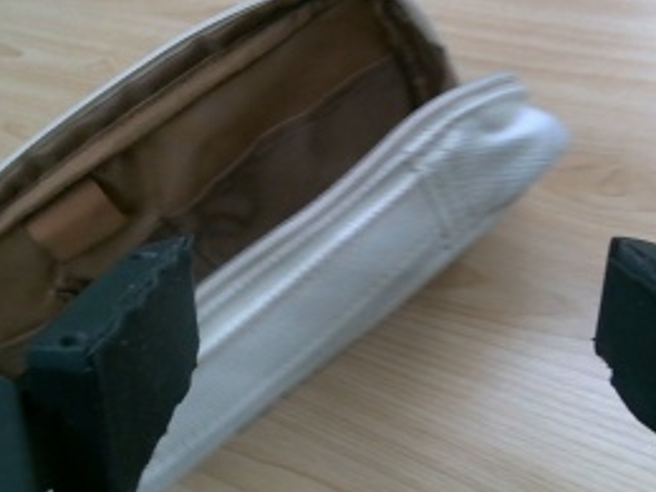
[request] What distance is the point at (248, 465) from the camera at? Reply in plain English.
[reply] Looks like 21.6 cm.
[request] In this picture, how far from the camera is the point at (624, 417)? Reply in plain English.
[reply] The point at (624, 417) sits about 18.5 cm away.
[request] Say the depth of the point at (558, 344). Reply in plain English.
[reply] That's 20.2 cm.
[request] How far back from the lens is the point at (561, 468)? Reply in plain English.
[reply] 18.4 cm or so.
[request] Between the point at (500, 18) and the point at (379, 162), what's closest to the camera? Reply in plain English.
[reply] The point at (379, 162) is closer.
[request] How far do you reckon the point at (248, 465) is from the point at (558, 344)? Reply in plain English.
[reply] Around 12.7 cm, point to point.
